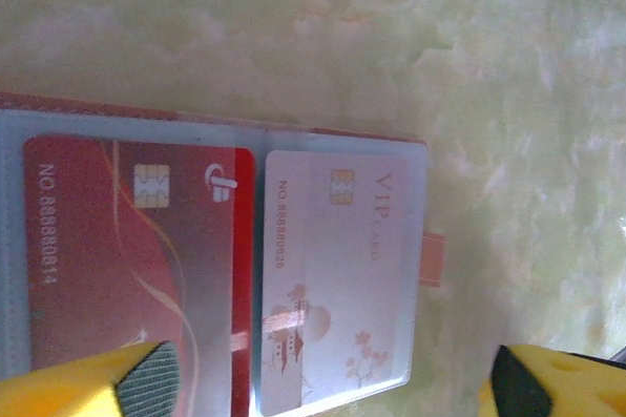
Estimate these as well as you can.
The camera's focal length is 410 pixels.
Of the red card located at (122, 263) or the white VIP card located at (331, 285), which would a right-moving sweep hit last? The white VIP card.
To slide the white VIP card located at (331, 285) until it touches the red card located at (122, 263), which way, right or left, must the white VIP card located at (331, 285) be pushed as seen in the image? Left.
